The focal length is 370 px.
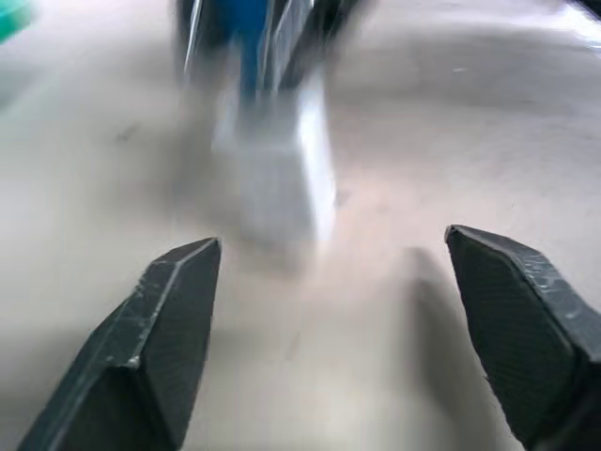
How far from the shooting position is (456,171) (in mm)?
135

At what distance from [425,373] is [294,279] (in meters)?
0.04

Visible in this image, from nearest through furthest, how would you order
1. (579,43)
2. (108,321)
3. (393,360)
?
(108,321) → (393,360) → (579,43)

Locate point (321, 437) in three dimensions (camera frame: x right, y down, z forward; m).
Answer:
(0.005, 0.046, 0.080)

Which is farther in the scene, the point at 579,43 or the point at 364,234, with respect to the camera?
the point at 579,43

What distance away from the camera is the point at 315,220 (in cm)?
11.0

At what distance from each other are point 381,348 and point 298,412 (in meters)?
0.03

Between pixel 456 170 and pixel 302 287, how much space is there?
0.07 meters

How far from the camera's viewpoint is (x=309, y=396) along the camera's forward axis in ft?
0.28

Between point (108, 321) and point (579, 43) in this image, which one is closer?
point (108, 321)

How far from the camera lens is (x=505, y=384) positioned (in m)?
0.07

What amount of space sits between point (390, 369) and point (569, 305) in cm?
4.2

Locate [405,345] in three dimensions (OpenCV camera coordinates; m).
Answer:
(0.027, 0.030, 0.093)

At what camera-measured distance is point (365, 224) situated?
0.389 ft

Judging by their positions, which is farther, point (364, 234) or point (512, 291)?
point (364, 234)

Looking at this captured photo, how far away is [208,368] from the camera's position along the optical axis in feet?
0.29

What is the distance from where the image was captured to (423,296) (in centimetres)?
10.3

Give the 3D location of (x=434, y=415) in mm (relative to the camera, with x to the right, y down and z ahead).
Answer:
(30, 42, 82)

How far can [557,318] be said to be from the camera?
0.06 meters

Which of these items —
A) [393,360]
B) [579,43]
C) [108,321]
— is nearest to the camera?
[108,321]

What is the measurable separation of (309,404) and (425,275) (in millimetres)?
49

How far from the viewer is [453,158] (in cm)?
14.0
